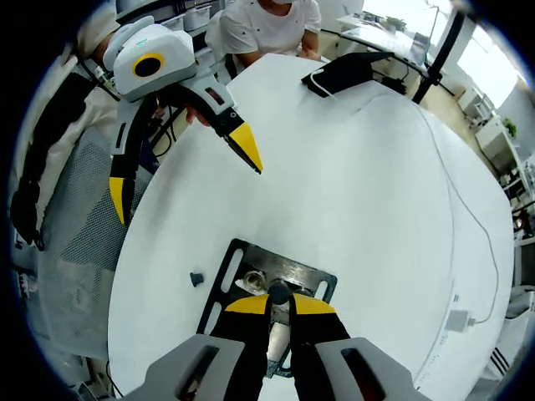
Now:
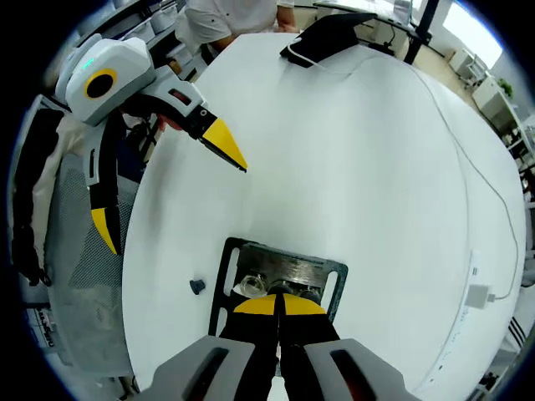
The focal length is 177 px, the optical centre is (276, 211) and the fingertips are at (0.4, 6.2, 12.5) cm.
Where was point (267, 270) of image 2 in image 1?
[267, 269]
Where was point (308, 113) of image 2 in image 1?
[319, 139]
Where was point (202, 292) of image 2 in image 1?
[199, 285]
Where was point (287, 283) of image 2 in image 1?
[285, 283]
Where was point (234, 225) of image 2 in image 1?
[240, 227]
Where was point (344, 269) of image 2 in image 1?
[334, 280]
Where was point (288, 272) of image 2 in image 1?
[287, 273]
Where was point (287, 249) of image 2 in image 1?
[286, 255]
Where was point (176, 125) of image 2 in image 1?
[205, 121]
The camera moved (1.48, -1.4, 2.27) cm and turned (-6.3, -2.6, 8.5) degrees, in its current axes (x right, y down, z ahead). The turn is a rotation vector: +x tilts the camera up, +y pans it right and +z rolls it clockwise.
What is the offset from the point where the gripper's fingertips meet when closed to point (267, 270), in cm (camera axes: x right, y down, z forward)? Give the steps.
In image 1: (267, 269)
Lens distortion: small
Without the rotation = (267, 269) rotated by (6.3, 2.6, -8.5) degrees = (282, 248)
Disparity in y = 248 - 270 = -22 px
Pixels from centre = 248 - 211 = 37 px
Depth = (focal length * move down - pixels from centre * move ahead) / disparity = (177 * (-1.4) - 37 * 2.27) / (-22) = (-247.8 - 83.99) / (-22) = -331.79 / (-22) = 15.1 cm
Right of the camera: about -0.9 cm
Down from the camera: about 5.2 cm
Offset = (right, down, depth) - fingertips = (-0.9, 5.2, 15.1) - (0.4, 6.2, 12.5) = (-1.3, -1.0, 2.6) cm
Between the fingers? no
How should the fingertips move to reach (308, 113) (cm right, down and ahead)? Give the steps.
In image 1: (319, 139)
Lens distortion: too large to triangulate
Depth by eye: about 22.0 cm
Right of the camera: about 4.5 cm
Down from the camera: about -13.8 cm
Offset = (right, down, depth) - fingertips = (4.5, -13.8, 22.0) - (0.4, 6.2, 12.5) = (4.1, -20.0, 9.5) cm
Between the fingers? no
